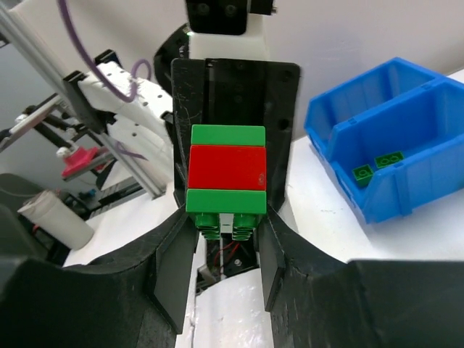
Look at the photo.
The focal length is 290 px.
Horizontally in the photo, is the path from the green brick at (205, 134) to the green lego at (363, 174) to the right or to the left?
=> Right
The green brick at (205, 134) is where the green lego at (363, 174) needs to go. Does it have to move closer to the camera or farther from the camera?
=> Closer
